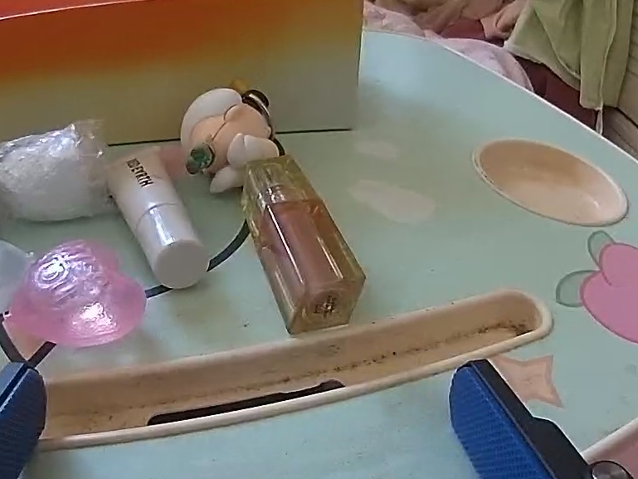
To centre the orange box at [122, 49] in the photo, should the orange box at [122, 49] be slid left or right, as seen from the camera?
right
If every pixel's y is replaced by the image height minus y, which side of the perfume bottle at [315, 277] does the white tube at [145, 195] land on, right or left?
left
